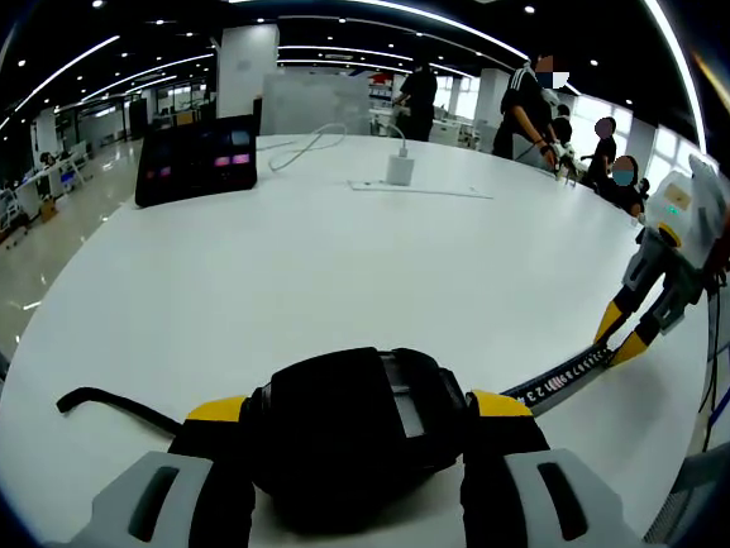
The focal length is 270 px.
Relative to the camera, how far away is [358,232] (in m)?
0.322

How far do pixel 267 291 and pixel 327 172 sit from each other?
358 millimetres

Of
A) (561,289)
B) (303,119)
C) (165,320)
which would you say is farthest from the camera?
(303,119)

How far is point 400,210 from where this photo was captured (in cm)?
39.0

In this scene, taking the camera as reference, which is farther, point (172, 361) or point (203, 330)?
point (203, 330)

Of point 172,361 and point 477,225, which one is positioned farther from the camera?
point 477,225

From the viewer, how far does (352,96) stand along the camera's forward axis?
37.21 inches

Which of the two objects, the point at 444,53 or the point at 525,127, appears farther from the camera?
the point at 444,53

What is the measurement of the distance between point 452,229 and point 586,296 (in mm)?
219

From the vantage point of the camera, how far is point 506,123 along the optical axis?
120.9 centimetres

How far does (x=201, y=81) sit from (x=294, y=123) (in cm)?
492.2

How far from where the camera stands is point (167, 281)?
0.706 ft

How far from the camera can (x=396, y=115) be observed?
8.799ft

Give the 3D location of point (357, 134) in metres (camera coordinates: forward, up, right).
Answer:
(1.017, 0.584, -0.033)

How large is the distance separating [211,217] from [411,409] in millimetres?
361

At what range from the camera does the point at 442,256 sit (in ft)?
0.982

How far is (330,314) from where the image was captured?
8.32 inches

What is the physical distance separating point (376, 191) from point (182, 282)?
33.7 centimetres

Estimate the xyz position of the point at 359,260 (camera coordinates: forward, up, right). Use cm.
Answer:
(27.5, 1.4, -0.5)

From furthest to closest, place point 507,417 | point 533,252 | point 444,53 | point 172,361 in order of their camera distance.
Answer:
point 444,53 > point 533,252 > point 172,361 > point 507,417

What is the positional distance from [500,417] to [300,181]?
46.7 centimetres

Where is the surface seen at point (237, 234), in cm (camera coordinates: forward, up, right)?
(29.3, 4.7, -15.3)

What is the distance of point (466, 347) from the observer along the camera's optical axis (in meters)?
0.197
